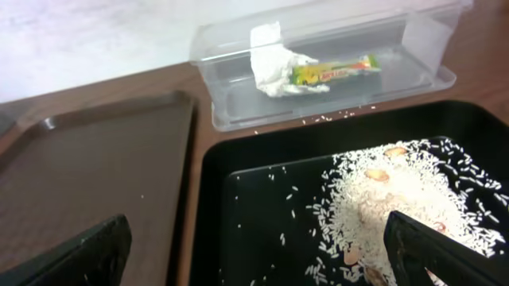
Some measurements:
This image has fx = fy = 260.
Determine whether the black tray at 239,253 is within 24 cm of the end-effector fingertips.
Answer: Yes
